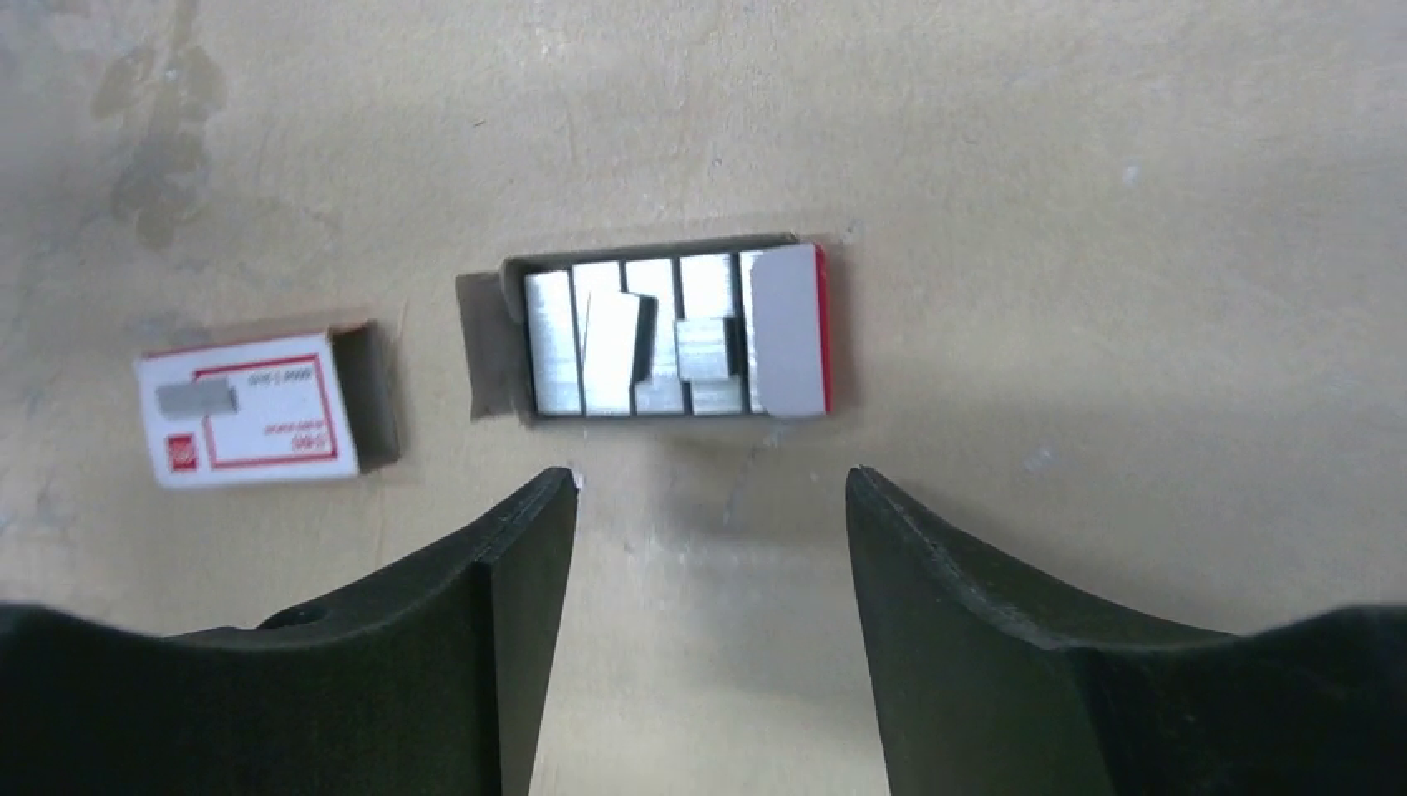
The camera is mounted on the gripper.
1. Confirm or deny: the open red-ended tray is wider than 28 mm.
Yes.
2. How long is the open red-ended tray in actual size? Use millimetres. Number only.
80
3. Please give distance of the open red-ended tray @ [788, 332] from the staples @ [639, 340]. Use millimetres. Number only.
35
